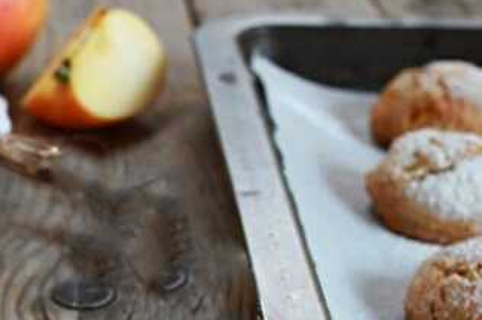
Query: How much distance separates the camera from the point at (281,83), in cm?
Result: 82.3 cm.
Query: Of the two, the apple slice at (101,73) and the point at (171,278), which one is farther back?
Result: The apple slice at (101,73).
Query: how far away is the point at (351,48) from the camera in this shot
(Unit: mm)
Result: 842 mm, roughly.
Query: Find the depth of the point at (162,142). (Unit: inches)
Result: The depth is 31.3 in.
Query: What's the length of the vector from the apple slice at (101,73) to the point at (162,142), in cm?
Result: The distance is about 4.2 cm.
